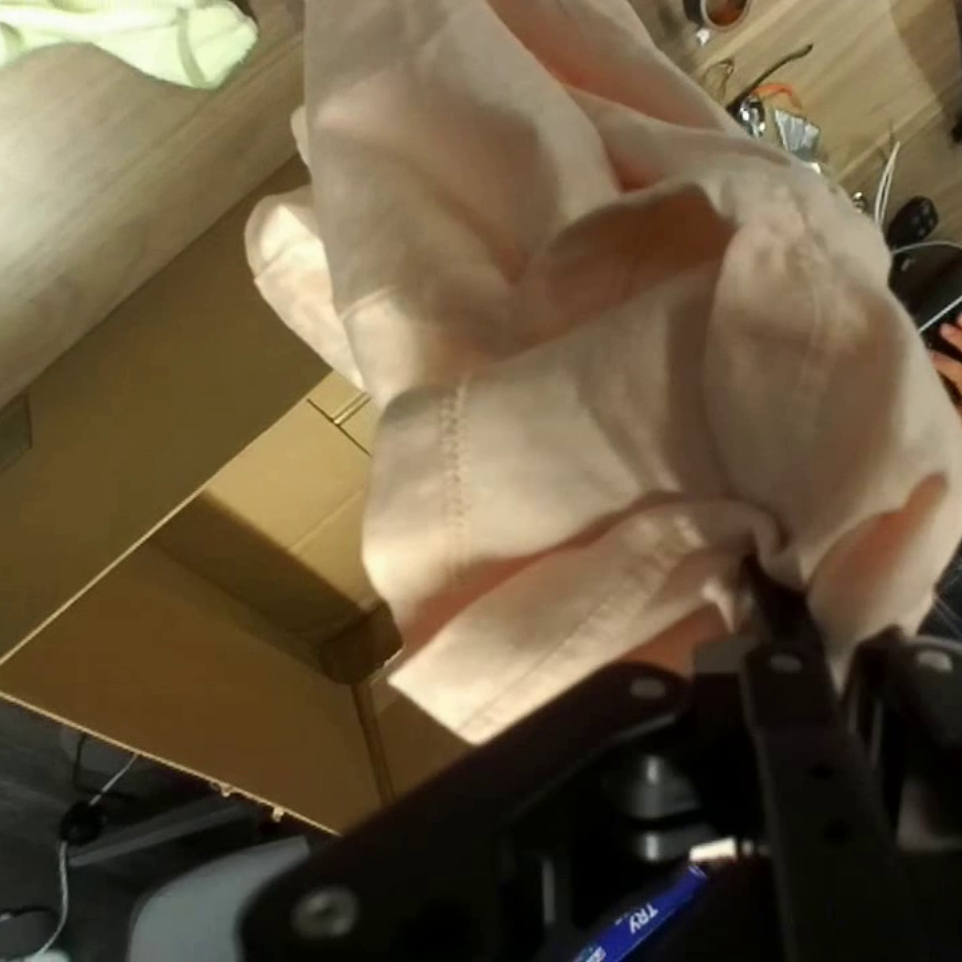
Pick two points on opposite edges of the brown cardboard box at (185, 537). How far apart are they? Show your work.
Actual span: about 34.5 cm
Opposite edges: (185, 250), (185, 768)
Span in the image = 768 - 250 = 518 px
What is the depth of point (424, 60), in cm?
20.0
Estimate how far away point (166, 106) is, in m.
0.63
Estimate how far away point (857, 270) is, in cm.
15.5
